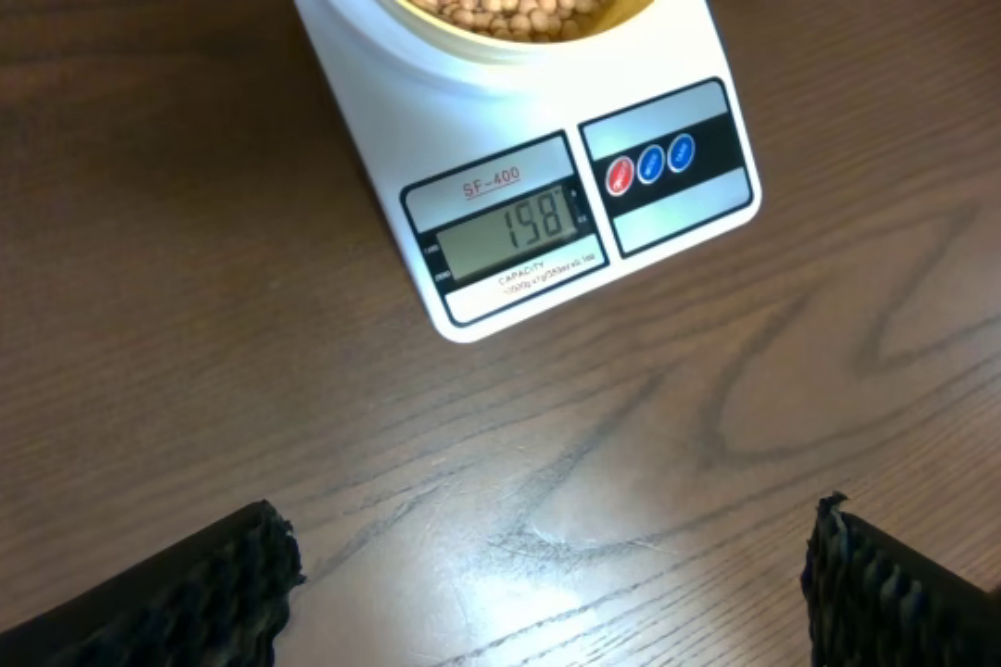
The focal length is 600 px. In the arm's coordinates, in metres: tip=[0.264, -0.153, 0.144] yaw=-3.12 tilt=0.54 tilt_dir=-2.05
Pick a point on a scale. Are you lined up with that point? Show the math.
Scale: pixel (557, 154)
Where the gripper would land: (448, 422)
Error right in the image ≈ 0.037 m
Error up in the image ≈ 0.103 m
Image right, in the arm's axes = (cos(yaw), sin(yaw)) = (cos(-3.12), sin(-3.12)) = (-1.000, -0.022)
Image up, in the arm's axes = (-sin(yaw), cos(yaw)) = (0.022, -1.000)
Move = error right × image right + error up × image up = 0.037 × (-1.000, -0.022) + 0.103 × (0.022, -1.000) = (-0.035, -0.104) m
New position = tip + move = (0.264, -0.153) + (-0.035, -0.104) = (0.229, -0.257) m
Length of the move = √((-0.035)² + (-0.104)²) = 0.110 m
Lined up (within 0.02 m)? 0.110 ≥ 0.02, so no
